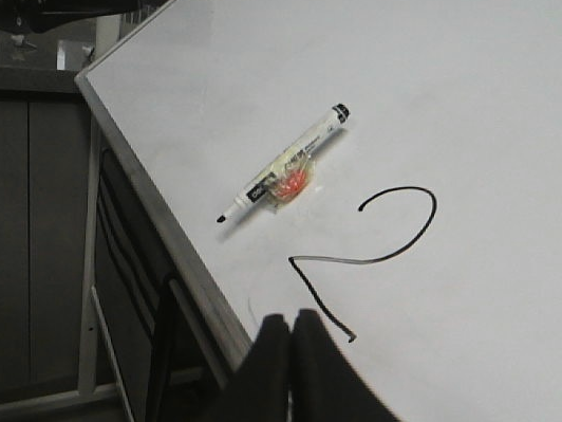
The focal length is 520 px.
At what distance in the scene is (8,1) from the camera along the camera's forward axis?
337 millimetres

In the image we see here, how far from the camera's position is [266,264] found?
384mm

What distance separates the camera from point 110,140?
22.85 inches

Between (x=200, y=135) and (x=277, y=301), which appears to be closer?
(x=277, y=301)

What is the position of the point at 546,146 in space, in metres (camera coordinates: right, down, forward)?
(0.166, -0.040, 0.321)

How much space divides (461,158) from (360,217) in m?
0.08

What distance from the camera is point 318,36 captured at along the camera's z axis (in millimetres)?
539

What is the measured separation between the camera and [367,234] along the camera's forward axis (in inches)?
13.90

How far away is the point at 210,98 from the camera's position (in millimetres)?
581

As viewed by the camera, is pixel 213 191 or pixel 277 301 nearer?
pixel 277 301

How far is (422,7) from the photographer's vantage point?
0.47m

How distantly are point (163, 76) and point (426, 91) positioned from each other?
1.275 feet

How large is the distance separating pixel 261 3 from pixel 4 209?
23.02 inches

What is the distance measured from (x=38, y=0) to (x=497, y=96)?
0.32 meters

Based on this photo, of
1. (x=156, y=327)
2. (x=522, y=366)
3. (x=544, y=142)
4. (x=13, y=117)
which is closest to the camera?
(x=522, y=366)

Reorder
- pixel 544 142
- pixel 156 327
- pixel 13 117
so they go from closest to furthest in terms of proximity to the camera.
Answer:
pixel 544 142 → pixel 156 327 → pixel 13 117

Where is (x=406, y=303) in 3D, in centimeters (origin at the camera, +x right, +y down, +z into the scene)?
(7.5, 5.5, 30.8)

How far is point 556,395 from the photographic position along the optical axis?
24.1 centimetres

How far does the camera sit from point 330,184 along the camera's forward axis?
40.0cm

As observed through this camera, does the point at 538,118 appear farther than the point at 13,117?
No

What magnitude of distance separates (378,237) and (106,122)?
0.42 meters

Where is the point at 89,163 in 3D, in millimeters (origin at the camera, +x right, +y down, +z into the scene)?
(-342, -85, 940)

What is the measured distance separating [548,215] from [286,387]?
26.1 centimetres
